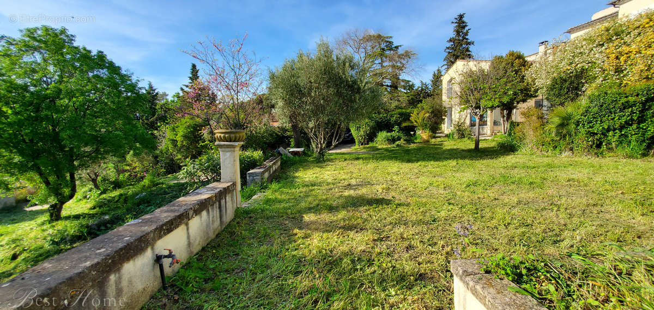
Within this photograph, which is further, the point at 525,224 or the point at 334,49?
the point at 334,49

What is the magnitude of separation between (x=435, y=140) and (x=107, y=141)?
15130mm

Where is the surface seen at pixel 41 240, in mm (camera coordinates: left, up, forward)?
(5682, -1706, 4992)

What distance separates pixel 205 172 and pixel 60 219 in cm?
446

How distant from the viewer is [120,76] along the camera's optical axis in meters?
7.48

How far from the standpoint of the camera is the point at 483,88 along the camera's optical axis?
10.7 meters

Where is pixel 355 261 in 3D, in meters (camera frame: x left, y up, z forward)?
(-0.28, -1.02, 2.42)

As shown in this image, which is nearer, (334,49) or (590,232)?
(590,232)

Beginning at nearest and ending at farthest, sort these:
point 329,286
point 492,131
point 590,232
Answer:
point 329,286, point 590,232, point 492,131

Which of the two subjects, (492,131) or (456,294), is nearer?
(456,294)

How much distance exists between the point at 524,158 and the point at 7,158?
13960 mm

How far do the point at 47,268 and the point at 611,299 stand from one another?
10.0 feet

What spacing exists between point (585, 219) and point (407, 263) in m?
2.63

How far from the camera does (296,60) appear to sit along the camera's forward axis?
31.7 feet

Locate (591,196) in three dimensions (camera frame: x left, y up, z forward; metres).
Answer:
(-4.24, -0.67, 4.04)

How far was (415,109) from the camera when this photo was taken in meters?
17.1

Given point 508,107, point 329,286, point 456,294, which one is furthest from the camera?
point 508,107

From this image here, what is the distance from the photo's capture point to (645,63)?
7445 mm

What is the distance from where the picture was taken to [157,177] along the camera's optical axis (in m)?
11.0

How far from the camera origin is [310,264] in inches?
93.7

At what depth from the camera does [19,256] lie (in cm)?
453

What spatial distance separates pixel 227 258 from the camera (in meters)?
2.53

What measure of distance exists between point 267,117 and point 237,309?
11.5 meters
